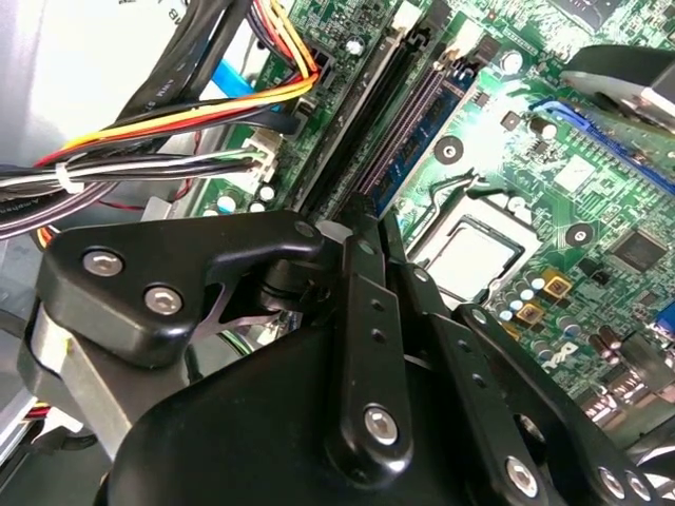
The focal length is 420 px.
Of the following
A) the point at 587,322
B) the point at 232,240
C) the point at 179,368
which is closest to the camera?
the point at 179,368

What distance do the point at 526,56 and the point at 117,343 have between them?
0.16m

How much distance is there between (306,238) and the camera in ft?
0.38

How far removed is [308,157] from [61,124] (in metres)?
0.12

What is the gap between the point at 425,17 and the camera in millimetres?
133

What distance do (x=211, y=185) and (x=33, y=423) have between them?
12.4cm

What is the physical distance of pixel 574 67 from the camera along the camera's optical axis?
12.7 centimetres

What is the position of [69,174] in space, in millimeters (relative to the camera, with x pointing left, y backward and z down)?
(77, -120, -22)

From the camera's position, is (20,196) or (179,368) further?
(20,196)

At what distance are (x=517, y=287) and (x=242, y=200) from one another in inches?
5.28

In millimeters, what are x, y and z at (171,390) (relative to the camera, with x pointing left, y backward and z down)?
(28, -72, 24)

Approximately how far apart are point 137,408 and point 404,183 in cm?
12.4

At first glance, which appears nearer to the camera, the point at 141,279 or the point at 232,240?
the point at 141,279

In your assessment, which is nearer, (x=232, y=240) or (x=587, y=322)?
(x=232, y=240)

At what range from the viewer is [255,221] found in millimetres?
109

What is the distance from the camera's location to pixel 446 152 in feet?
0.57

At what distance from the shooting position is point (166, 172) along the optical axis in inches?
5.07

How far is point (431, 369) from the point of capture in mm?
94

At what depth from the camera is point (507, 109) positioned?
164 mm

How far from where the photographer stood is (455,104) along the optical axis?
0.15 meters

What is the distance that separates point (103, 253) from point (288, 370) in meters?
0.04

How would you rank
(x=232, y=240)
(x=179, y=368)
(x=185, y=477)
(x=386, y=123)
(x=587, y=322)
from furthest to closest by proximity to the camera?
(x=587, y=322) → (x=386, y=123) → (x=232, y=240) → (x=179, y=368) → (x=185, y=477)

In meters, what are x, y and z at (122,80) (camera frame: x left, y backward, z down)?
(0.091, -0.177, -0.072)
